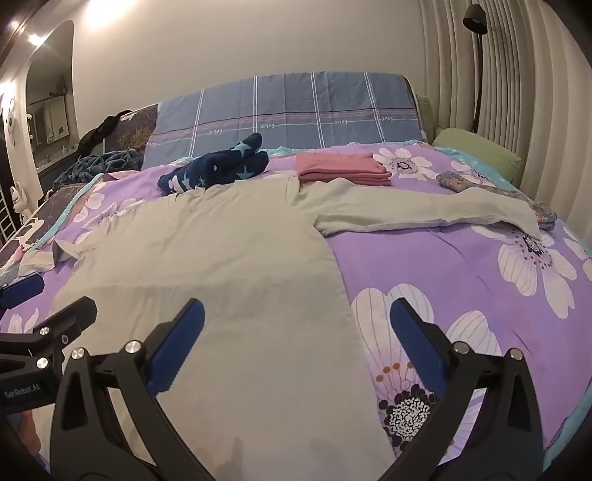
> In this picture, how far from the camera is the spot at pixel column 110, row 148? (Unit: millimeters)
1010 millimeters
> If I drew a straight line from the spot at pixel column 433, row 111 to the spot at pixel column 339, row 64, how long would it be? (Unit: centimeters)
70.5 centimeters
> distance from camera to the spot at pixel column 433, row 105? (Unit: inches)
46.4 inches
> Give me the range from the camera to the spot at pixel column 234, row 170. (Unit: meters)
0.520 meters
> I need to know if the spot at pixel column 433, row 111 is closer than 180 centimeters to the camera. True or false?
True
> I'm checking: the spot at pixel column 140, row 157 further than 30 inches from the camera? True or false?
True
